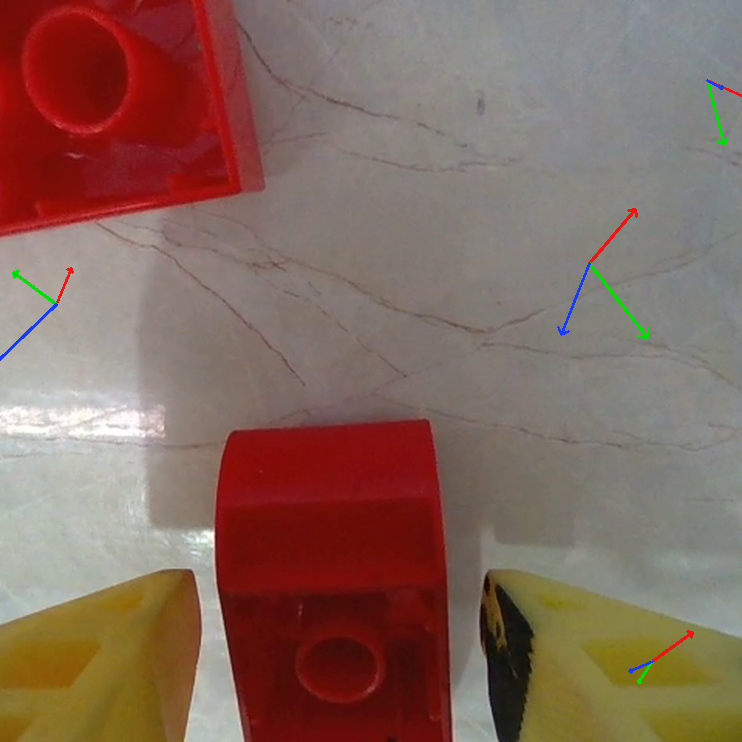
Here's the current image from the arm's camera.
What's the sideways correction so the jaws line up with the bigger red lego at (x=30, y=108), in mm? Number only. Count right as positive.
-37
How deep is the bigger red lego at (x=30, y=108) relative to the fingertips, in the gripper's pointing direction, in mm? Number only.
11
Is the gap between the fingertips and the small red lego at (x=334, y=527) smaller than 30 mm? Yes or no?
yes
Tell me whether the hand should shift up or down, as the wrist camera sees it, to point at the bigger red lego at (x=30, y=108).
up
